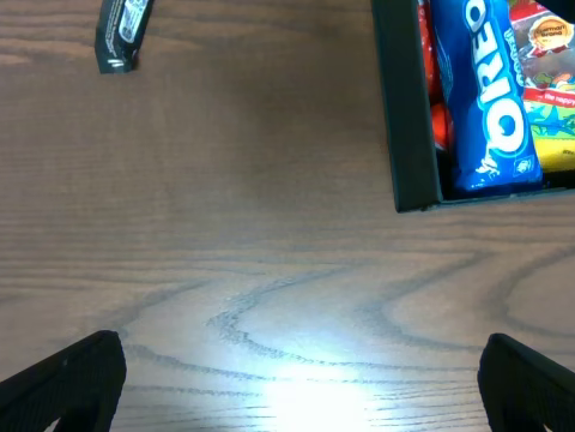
Sideways adjustment for the Oreo packet at (x=480, y=67)?
A) 101 millimetres right B) 101 millimetres left
A)
What is the projected distance from the fingertips to the Oreo packet at (x=480, y=67) along the approach direction?
A) 283 millimetres B) 157 millimetres
B)
